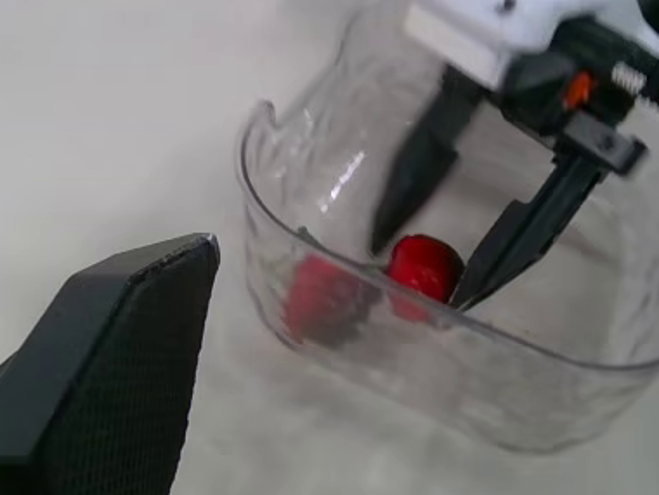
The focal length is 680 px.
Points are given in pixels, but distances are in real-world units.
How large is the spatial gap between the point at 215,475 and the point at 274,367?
40 mm

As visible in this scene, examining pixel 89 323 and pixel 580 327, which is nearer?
pixel 89 323

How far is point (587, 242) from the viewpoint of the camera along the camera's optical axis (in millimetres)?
294

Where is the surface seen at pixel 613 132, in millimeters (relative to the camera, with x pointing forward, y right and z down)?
(196, 85, -34)

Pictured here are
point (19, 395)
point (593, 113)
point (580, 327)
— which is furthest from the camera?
point (580, 327)

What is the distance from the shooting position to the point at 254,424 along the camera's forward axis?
22.9 centimetres

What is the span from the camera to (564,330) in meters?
0.264

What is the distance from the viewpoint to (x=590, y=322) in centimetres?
26.7

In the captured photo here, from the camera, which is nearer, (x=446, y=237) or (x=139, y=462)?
(x=139, y=462)

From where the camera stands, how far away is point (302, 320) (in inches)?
9.43

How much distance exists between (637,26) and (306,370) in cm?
15.2

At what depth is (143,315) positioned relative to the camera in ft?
0.248

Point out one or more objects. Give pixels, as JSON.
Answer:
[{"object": "clear bowl", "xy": [561, 386]}]

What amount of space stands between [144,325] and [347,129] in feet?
0.812

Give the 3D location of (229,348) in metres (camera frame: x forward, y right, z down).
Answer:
(0.244, -0.034, 0.035)

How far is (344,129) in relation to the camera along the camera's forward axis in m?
0.313

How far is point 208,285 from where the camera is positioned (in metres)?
0.098

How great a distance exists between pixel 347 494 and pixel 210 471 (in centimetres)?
4.3
